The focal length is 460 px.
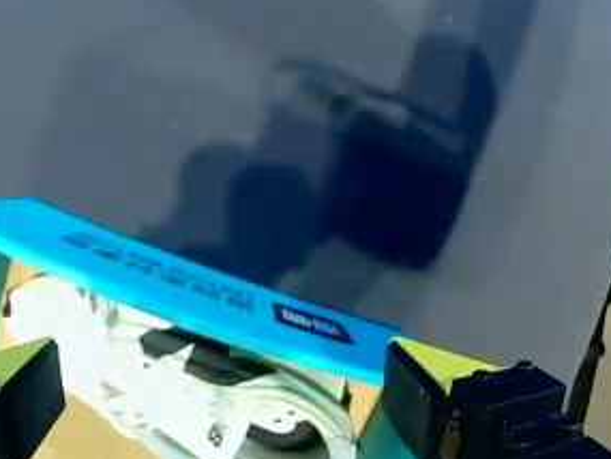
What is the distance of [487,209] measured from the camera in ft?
1.318

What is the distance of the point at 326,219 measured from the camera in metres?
0.382

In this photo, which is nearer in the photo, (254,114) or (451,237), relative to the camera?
(254,114)

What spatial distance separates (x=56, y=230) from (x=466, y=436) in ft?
0.968

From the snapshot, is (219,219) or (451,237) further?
(451,237)

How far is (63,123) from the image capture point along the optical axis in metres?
0.346

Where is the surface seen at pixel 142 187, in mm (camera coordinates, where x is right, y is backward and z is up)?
(-135, -360, 34)

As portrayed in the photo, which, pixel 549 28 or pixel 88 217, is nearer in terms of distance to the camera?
pixel 88 217

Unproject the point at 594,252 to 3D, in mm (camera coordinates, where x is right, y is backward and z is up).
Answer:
(320, -425, -35)

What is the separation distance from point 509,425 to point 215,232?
0.316 m

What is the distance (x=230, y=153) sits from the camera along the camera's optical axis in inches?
14.45

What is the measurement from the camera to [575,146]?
1.352 ft

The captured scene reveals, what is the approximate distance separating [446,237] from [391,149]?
9.4 centimetres

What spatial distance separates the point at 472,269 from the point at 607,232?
187 mm

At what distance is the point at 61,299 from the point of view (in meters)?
0.295

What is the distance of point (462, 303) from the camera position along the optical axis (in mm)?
405

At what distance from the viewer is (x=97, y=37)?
1.125 ft

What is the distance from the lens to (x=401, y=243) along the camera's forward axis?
15.46 inches

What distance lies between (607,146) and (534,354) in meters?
0.234

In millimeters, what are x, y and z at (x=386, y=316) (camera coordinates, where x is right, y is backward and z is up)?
(74, -396, -78)

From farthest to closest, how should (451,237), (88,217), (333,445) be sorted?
(451,237) → (88,217) → (333,445)

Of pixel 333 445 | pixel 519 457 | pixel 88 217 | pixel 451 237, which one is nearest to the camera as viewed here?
pixel 519 457

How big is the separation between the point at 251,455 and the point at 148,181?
0.237 metres
